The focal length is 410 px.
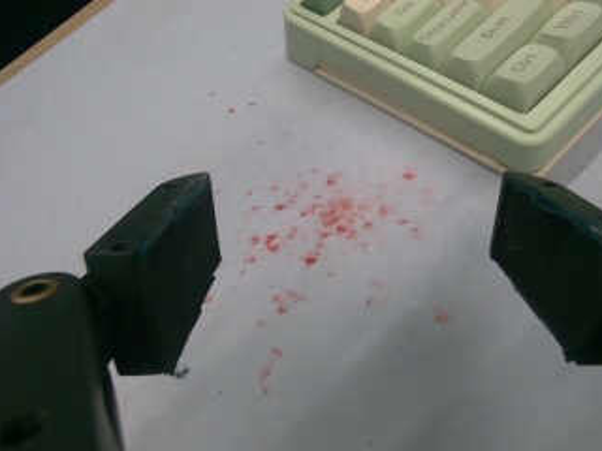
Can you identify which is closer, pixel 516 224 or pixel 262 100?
pixel 516 224

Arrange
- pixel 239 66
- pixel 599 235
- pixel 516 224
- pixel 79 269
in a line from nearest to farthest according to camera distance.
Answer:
pixel 599 235 < pixel 516 224 < pixel 79 269 < pixel 239 66

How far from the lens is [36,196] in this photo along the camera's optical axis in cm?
24.8

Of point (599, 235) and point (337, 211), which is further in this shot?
point (337, 211)

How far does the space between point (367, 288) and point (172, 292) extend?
74 mm

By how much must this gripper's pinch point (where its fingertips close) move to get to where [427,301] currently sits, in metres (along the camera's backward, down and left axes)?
(-0.023, 0.029, -0.028)

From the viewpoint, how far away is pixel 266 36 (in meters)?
0.248

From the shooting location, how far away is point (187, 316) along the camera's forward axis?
9.2cm

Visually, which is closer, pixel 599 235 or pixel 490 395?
pixel 599 235

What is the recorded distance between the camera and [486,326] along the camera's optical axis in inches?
4.69

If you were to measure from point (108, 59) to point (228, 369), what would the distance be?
26.3 cm

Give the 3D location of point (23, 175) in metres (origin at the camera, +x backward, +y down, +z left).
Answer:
(-0.266, -0.031, 0.171)

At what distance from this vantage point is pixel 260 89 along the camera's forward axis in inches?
8.75

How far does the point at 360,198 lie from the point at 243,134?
0.079 metres

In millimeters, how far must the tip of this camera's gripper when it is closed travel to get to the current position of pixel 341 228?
50

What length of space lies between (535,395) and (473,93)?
0.320 ft

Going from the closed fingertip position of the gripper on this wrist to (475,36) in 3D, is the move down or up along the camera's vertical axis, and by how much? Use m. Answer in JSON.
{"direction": "up", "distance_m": 0.063}

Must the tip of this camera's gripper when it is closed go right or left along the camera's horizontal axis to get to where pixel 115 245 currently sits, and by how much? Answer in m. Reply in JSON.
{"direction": "left", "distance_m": 0.048}

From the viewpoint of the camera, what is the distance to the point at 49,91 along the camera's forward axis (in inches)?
12.48

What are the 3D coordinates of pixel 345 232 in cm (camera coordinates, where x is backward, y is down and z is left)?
(-15.5, 0.3, -1.7)

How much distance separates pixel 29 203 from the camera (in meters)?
0.247

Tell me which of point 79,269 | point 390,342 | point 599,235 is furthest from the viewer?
point 79,269

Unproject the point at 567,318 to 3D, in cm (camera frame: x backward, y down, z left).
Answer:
(-7.9, 1.9, -5.5)

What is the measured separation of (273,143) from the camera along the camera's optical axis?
0.644 ft

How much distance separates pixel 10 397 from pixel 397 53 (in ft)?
0.515

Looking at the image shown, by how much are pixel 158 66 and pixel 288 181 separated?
155mm

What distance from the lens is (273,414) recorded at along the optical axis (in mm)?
131
